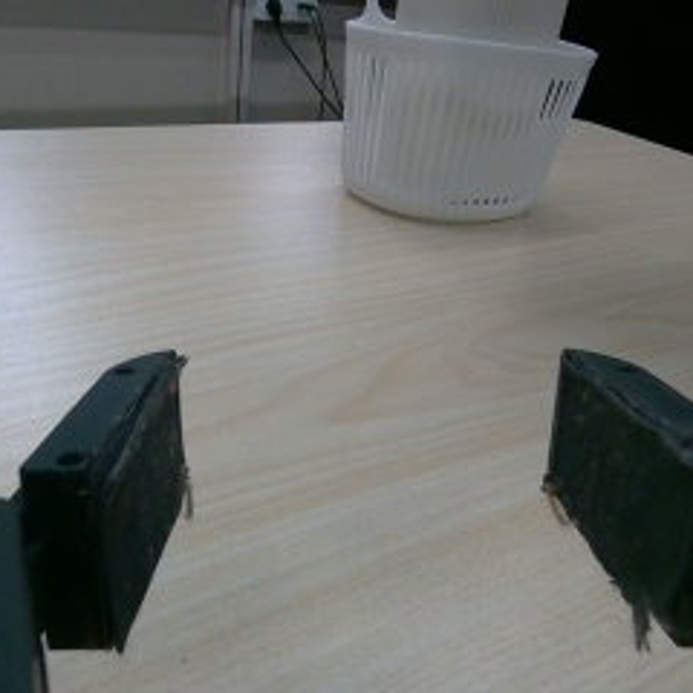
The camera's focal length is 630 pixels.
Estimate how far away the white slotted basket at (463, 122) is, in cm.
35.7
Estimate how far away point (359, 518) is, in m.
0.17
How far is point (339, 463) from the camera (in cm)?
18.7
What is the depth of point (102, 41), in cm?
138.6
